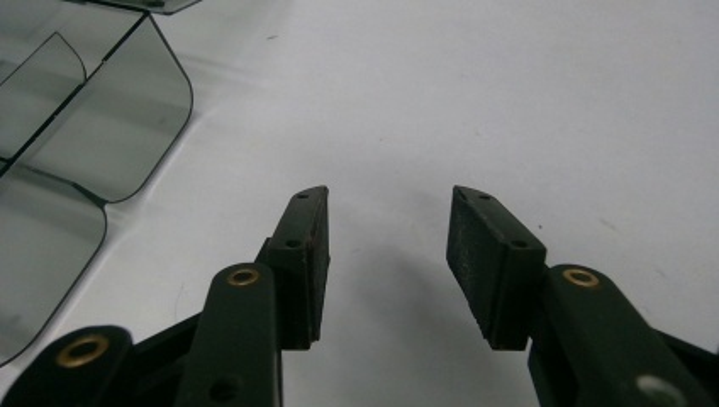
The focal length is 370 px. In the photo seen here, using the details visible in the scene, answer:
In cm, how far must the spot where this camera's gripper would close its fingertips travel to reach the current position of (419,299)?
2.7

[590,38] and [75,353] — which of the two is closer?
[75,353]

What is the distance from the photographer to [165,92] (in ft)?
0.551

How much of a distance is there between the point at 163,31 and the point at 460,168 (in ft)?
0.545

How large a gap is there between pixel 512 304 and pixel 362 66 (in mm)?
129

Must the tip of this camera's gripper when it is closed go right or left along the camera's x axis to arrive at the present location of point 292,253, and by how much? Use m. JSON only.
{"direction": "left", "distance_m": 0.021}

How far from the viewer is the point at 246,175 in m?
0.145

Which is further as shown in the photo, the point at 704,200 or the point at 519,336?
the point at 704,200

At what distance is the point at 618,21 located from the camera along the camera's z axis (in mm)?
170

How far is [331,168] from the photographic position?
0.471 ft

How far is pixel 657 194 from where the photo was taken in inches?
5.08

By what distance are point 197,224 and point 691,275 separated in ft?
0.548

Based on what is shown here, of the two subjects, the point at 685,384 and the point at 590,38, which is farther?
the point at 590,38

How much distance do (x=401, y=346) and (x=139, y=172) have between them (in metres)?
0.122

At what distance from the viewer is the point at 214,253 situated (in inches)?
5.15

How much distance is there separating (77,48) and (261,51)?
0.319 ft

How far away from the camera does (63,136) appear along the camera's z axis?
0.160 m

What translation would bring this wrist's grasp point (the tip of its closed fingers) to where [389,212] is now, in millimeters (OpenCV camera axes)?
(2, -3, 21)

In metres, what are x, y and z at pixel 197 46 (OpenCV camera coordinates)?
(-0.080, -0.078, 0.182)

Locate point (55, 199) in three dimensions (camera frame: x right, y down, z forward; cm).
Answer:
(-12.1, -0.2, 14.6)

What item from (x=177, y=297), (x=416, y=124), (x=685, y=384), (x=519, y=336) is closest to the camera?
(x=685, y=384)

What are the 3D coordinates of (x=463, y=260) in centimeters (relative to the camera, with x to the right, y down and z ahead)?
(2.5, 1.4, 8.8)

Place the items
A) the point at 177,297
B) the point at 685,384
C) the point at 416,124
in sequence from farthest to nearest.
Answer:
1. the point at 416,124
2. the point at 177,297
3. the point at 685,384

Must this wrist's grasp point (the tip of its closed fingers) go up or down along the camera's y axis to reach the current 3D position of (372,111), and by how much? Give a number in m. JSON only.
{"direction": "up", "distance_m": 0.045}

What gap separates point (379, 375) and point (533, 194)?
0.269 ft

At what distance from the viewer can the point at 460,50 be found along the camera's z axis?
0.551 feet

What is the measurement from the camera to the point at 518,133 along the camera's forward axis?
14.5 cm
